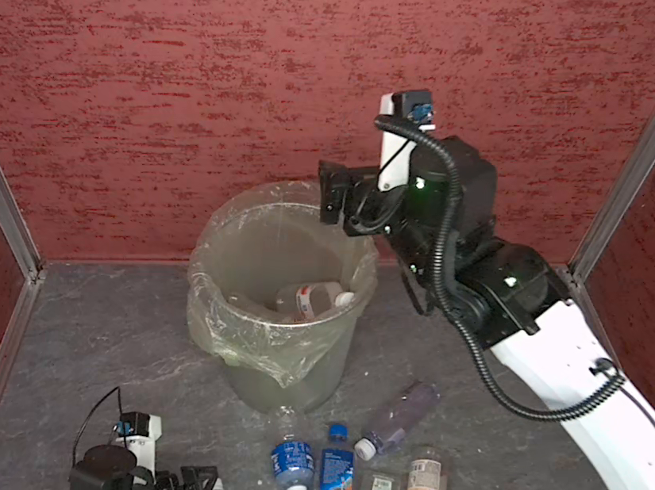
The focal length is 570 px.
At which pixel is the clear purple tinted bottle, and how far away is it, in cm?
(421, 399), 101.5 cm
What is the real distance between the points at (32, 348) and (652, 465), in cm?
101.4
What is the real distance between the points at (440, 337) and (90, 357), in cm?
67.3
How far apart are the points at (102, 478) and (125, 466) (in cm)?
3.4
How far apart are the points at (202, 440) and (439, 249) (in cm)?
63.3
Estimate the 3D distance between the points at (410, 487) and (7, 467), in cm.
65.4
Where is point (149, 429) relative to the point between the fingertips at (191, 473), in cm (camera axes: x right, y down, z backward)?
-4.3, -7.7, 7.5
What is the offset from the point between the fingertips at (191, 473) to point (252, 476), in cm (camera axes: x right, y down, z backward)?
8.1, 3.7, -12.0
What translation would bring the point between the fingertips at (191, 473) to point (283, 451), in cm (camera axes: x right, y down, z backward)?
13.0, -1.2, -8.4
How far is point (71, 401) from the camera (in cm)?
103.7
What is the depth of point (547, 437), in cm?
98.8
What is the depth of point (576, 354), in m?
0.46
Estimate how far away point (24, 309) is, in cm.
122.1
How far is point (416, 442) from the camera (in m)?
0.98
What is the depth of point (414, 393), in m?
1.00
